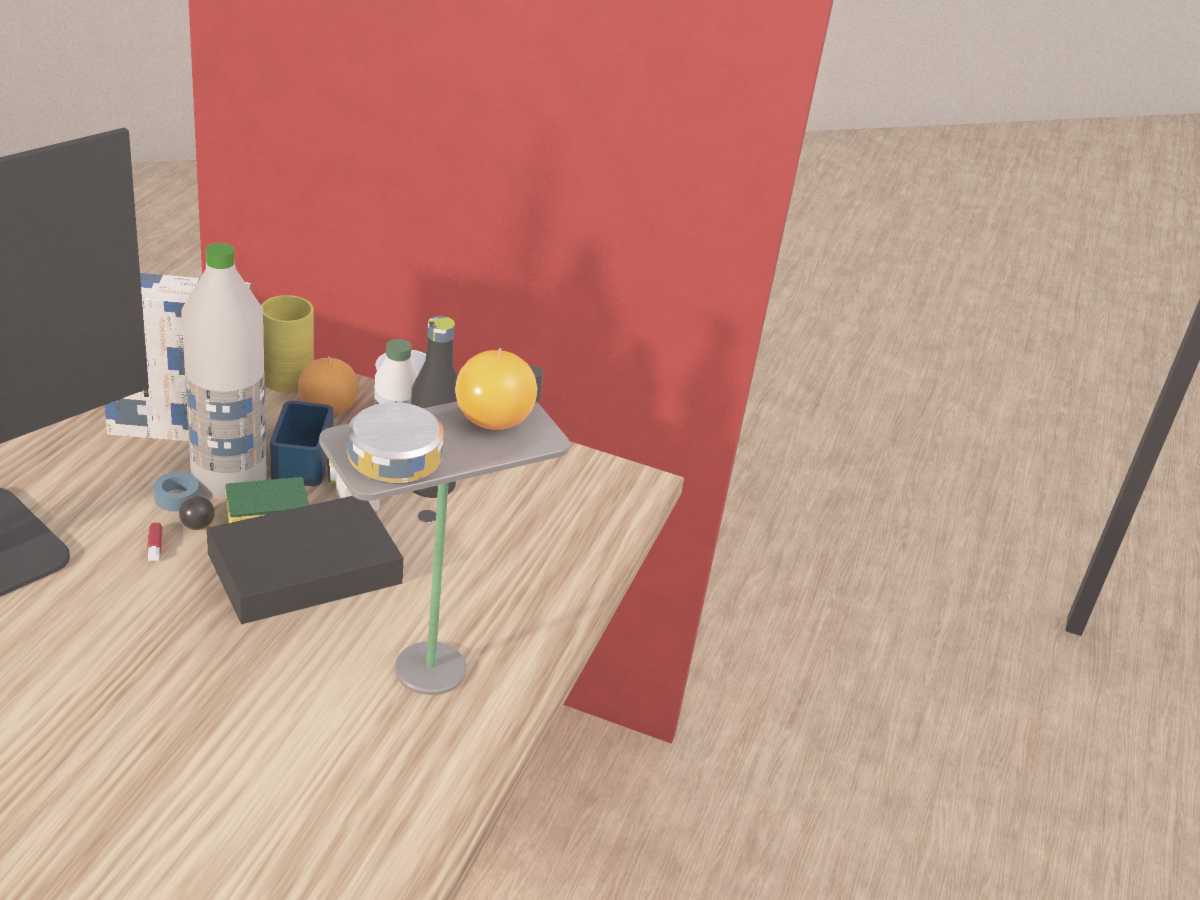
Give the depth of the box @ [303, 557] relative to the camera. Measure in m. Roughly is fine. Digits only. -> 1.6
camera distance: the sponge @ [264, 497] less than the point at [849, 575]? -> yes
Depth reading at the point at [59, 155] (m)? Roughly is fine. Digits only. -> 1.4
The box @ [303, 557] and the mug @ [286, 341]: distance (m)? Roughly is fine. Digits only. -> 0.4
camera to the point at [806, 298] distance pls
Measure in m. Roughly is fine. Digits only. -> 3.9
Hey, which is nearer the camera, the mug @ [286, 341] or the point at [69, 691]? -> point at [69, 691]
